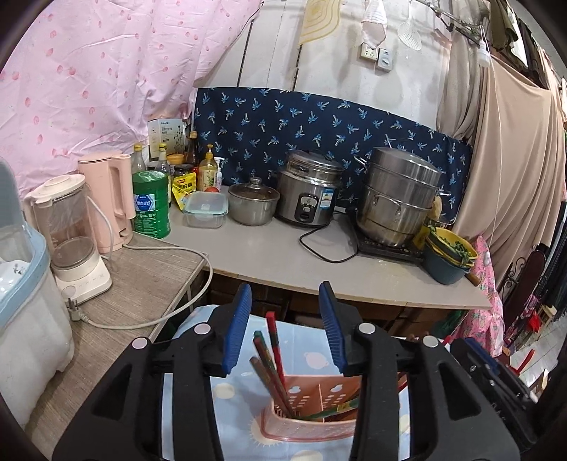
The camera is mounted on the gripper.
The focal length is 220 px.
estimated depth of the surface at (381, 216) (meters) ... 0.675
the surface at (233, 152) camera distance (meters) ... 1.017
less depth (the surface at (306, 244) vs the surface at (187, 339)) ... surface at (187, 339)
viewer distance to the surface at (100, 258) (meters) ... 0.366
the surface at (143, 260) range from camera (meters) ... 0.444
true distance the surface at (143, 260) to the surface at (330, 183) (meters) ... 0.640
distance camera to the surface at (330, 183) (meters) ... 0.756
